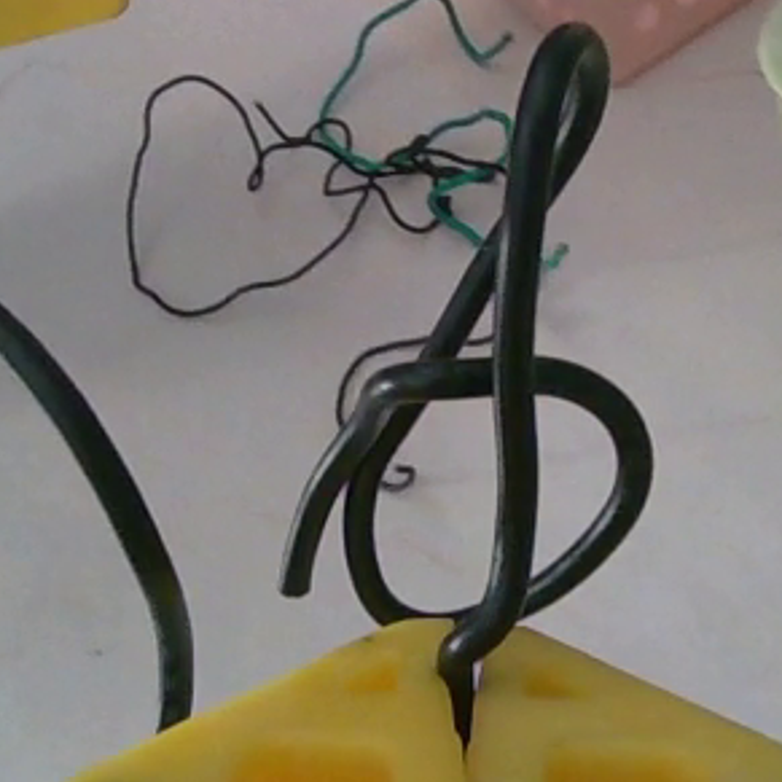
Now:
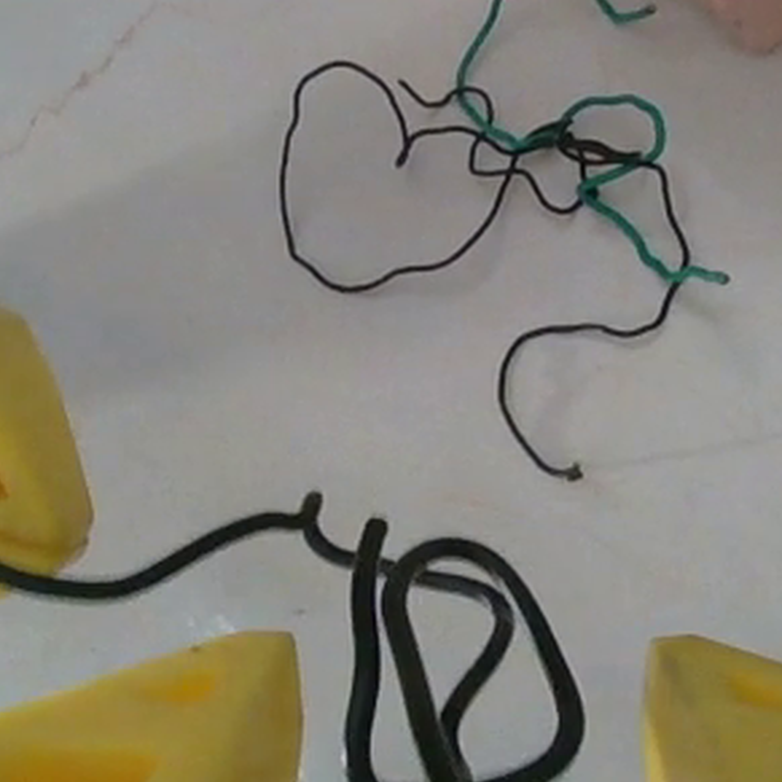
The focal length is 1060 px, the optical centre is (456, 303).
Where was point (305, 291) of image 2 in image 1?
[145, 318]
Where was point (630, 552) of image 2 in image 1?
[466, 569]
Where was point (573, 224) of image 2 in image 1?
[428, 243]
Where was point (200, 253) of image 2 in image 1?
[38, 285]
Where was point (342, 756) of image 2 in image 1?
out of view
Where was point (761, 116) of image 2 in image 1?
[617, 140]
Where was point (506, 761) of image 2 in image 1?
out of view
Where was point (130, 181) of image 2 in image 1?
out of view
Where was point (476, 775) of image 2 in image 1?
out of view
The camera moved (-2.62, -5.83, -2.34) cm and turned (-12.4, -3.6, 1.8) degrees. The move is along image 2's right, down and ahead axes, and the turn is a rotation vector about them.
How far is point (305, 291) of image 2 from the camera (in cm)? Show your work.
Same point in image 1: (145, 318)
Lens distortion: small
Corrected for the turn = (145, 318) rotated by (12.4, 3.6, -1.8) degrees = (208, 96)
Disparity in y = 96 - 291 = -195 px
Pixels from centre = 96 - 303 = -207 px
Depth = (focal length × move down - pixels from centre × move ahead) / disparity = (1060 × (-5.83) - (-207) × (-2.34)) / (-195) = (-6179.8 - 484.38) / (-195) = -6664.18 / (-195) = 34.2 cm
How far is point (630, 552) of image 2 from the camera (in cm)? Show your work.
Same point in image 1: (466, 569)
Lens distortion: small
Corrected for the turn = (466, 569) rotated by (12.4, 3.6, -1.8) degrees = (536, 333)
Disparity in y = 333 - 552 = -219 px
Pixels from centre = 333 - 303 = 30 px
Depth = (focal length × move down - pixels from centre × move ahead) / disparity = (1060 × (-5.83) - 30 × (-2.34)) / (-219) = (-6179.8 - (-70.2)) / (-219) = -6109.6 / (-219) = 27.9 cm
